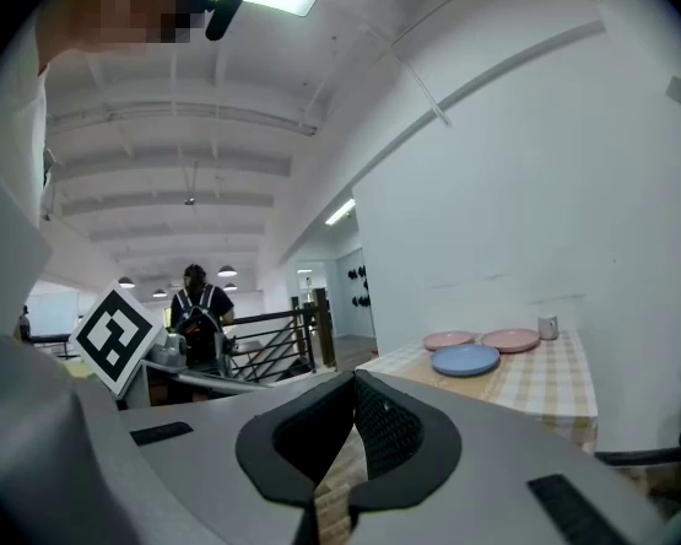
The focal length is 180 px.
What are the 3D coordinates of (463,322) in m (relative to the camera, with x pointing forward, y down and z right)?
(0.878, 0.271, 0.674)

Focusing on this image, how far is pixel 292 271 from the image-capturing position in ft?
14.38

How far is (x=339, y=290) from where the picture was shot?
502.7 cm

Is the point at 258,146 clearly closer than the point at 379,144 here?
No

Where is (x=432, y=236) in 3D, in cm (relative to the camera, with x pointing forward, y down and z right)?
(103.4, -22.3, 55.2)

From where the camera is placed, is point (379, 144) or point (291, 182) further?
point (291, 182)

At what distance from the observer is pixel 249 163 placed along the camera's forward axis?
113.09 inches

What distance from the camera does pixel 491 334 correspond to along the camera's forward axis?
673 millimetres

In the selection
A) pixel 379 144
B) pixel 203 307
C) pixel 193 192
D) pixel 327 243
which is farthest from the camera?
pixel 327 243

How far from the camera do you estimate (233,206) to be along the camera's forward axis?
396.5 cm

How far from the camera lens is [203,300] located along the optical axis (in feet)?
4.00

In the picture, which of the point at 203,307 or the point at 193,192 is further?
the point at 193,192

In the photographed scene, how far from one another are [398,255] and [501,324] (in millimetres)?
779

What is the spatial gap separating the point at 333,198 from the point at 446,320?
158.9 centimetres

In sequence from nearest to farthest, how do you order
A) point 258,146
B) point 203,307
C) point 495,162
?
point 495,162
point 203,307
point 258,146

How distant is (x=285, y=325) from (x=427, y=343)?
3.11 metres

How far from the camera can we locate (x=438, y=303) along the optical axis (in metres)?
1.01

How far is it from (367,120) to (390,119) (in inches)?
12.56

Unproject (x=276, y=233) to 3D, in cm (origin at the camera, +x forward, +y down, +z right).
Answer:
(406.6, -87.5, -144.0)

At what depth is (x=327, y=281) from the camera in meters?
4.92

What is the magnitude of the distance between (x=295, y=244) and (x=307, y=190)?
1001mm

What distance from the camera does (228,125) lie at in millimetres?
2064

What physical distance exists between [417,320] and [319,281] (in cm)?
392.8
